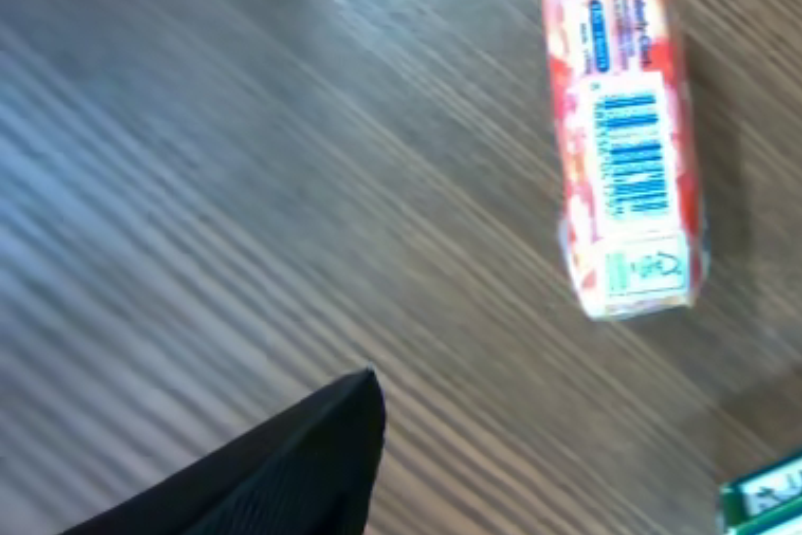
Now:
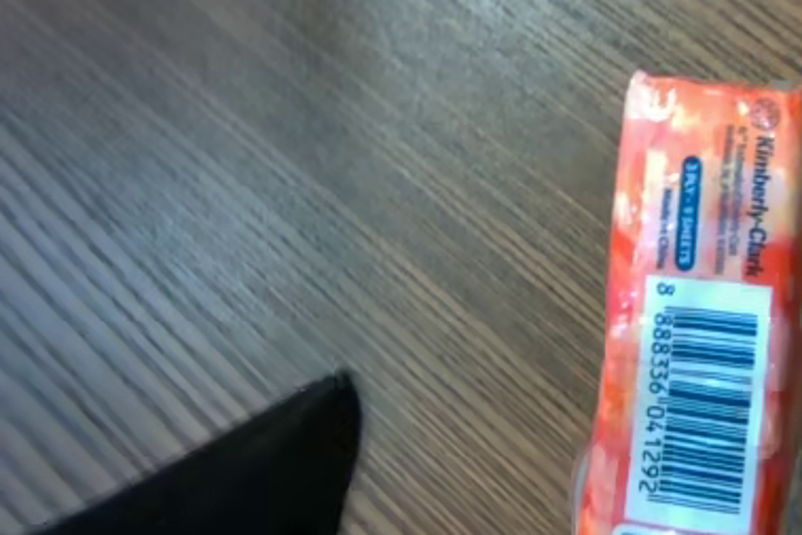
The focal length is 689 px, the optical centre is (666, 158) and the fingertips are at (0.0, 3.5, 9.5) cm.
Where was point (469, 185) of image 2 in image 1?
[411, 48]
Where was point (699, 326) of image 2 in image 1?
[620, 105]
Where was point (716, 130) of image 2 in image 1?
out of view
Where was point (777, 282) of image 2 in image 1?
[662, 67]
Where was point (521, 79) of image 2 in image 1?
out of view
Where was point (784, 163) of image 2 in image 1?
out of view
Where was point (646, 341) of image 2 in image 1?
[590, 122]
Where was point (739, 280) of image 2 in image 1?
[639, 71]
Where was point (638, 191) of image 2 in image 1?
[562, 30]
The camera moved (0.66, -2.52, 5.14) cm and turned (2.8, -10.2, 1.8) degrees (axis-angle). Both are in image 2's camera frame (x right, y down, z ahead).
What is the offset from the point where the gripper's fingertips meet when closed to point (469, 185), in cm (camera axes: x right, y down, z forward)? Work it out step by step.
In image 1: (411, 48)
Lens distortion: small
With the camera's turn undone = (411, 48) rotated by (-2.8, 10.2, -1.8) degrees = (542, 93)
Shift in y = 93 - 185 = -92 px
Pixels from centre = 93 - 158 = -65 px
Depth = (focal length * move down - pixels from centre * move ahead) / shift = (689 * (-2.52) - (-65) * 5.14) / (-92) = (-1736.28 - (-334.1)) / (-92) = -1402.18 / (-92) = 15.2 cm
Right of the camera = (x - centre x) * depth / focal length = (469 - 666) * 15.2 / 689 = -4.3 cm
Down from the camera = (y - centre y) * depth / focal length = (185 - 158) * 15.2 / 689 = 0.6 cm
Offset = (right, down, depth) - fingertips = (-4.3, 0.6, 15.2) - (0.0, 3.5, 9.5) = (-4.3, -2.9, 5.7) cm
Between the fingers? no
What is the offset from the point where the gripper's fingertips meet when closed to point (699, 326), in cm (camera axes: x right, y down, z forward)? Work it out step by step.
In image 1: (620, 105)
Lens distortion: small
With the camera's turn undone = (620, 105) rotated by (-2.8, 10.2, -1.8) degrees = (742, 138)
Shift in y = 138 - 326 = -188 px
Pixels from centre = 138 - 158 = -20 px
Depth = (focal length * move down - pixels from centre * move ahead) / shift = (689 * (-2.52) - (-20) * 5.14) / (-188) = (-1736.28 - (-102.8)) / (-188) = -1633.48 / (-188) = 8.7 cm
Right of the camera = (x - centre x) * depth / focal length = (699 - 666) * 8.7 / 689 = 0.4 cm
Down from the camera = (y - centre y) * depth / focal length = (326 - 158) * 8.7 / 689 = 2.1 cm
Offset = (right, down, depth) - fingertips = (0.4, 2.1, 8.7) - (0.0, 3.5, 9.5) = (0.4, -1.4, -0.8) cm
Between the fingers? maybe
